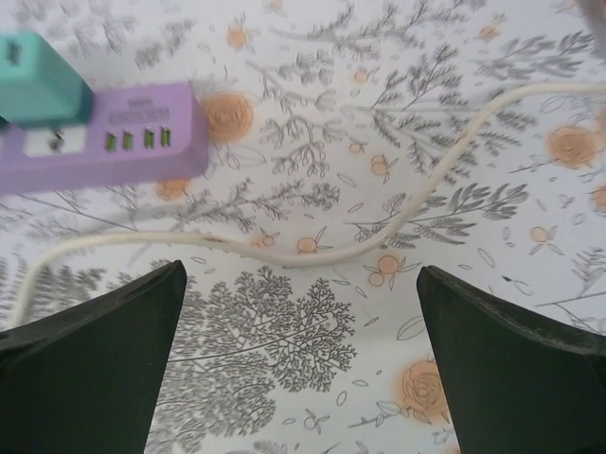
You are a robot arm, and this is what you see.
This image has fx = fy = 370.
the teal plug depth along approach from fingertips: 8.3 cm.
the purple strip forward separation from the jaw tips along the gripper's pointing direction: 8.8 cm.
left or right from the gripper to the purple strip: Left.
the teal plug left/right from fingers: Left 12.5 cm.
